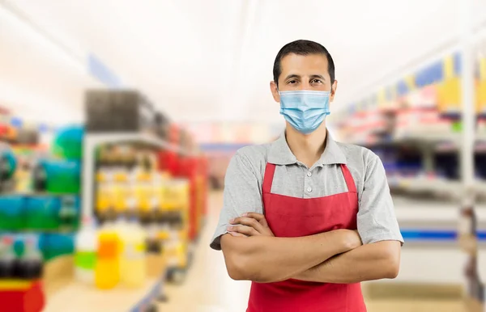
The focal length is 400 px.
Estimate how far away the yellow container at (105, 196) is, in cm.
270.9
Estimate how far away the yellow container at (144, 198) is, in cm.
318.6
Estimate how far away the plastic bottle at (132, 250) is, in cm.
193.9
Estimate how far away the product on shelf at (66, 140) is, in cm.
246.9
